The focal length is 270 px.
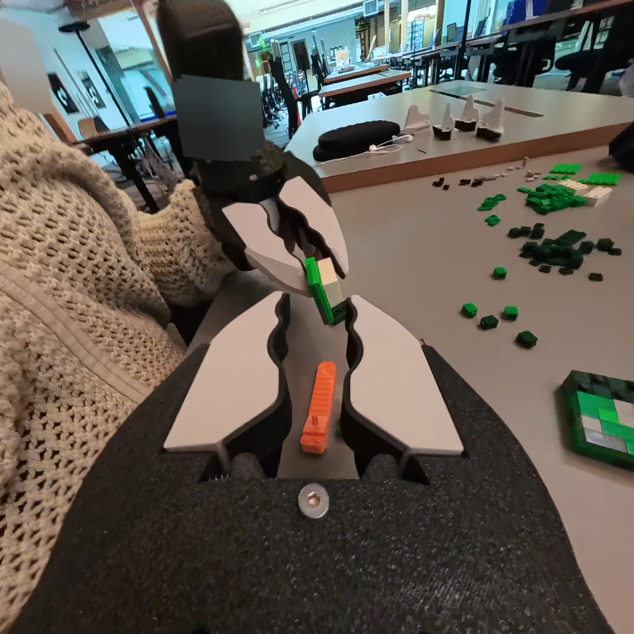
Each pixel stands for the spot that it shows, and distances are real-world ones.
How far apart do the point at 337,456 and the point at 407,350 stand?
116mm

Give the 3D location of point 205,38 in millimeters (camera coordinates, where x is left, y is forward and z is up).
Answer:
(60, 143, 150)

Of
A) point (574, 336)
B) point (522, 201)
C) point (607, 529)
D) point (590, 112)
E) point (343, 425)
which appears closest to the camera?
point (343, 425)

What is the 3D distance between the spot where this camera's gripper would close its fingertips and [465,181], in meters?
0.443

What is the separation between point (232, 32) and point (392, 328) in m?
0.186

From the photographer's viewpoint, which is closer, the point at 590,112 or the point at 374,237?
the point at 374,237

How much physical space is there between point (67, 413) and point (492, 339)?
12.45 inches

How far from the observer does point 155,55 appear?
15.233 ft

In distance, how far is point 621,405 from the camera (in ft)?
0.492

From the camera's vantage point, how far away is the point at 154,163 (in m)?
3.210

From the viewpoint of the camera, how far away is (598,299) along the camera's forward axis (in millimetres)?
226

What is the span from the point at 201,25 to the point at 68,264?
0.164 m

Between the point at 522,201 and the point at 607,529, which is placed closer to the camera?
the point at 607,529

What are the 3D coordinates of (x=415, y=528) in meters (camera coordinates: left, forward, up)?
(-0.017, 0.046, -0.037)

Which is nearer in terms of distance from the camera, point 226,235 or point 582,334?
point 226,235

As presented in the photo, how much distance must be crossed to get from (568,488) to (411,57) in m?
6.934

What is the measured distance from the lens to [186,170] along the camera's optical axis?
3.541 m

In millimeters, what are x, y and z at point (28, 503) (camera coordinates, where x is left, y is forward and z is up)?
(170, 157, -110)

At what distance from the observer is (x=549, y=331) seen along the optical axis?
21.3 cm

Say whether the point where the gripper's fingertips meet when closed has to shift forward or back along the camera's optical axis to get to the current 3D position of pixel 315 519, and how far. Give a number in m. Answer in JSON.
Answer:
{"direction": "back", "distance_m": 0.095}

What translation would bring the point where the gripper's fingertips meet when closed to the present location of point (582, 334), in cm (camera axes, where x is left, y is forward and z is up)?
(-20.5, 6.2, -2.3)

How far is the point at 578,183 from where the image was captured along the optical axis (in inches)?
13.98

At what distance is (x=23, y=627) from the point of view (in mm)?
39

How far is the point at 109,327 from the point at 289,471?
0.569 ft

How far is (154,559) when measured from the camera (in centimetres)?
4.2

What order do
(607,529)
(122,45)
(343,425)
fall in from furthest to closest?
(122,45), (607,529), (343,425)

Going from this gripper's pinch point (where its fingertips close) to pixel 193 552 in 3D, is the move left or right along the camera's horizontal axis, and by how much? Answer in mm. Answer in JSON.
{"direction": "left", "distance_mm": 20}
